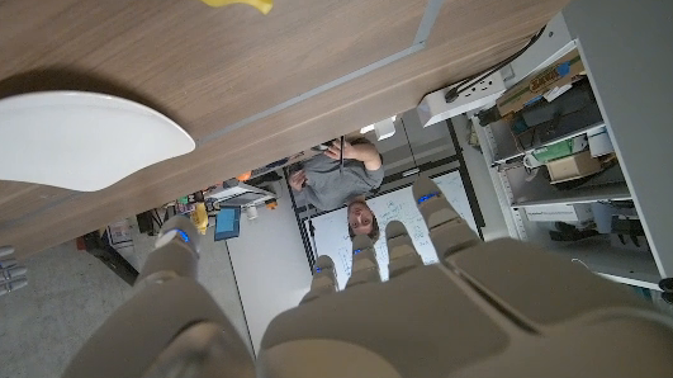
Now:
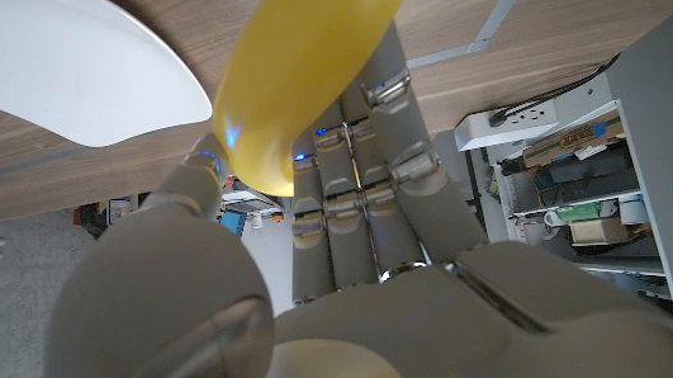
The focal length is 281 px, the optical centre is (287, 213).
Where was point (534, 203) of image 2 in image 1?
[512, 148]
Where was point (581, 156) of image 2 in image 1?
[549, 98]
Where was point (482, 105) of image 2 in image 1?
[438, 84]
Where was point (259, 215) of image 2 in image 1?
[252, 205]
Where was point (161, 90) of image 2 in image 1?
[148, 138]
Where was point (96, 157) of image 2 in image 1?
[94, 195]
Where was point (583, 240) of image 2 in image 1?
[560, 177]
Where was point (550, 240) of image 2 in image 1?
[531, 181]
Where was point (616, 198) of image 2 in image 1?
[585, 133]
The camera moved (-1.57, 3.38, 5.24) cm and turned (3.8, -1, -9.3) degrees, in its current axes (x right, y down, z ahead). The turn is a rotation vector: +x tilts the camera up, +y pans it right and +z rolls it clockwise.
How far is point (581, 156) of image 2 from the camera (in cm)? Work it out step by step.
Same point in image 1: (549, 98)
Lens distortion: small, but non-square pixels can throw off triangulation
Depth by eye: about 129.7 cm
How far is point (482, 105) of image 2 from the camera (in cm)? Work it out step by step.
Same point in image 1: (438, 84)
Lens distortion: small, but non-square pixels can throw off triangulation
Depth by eye: about 49.2 cm
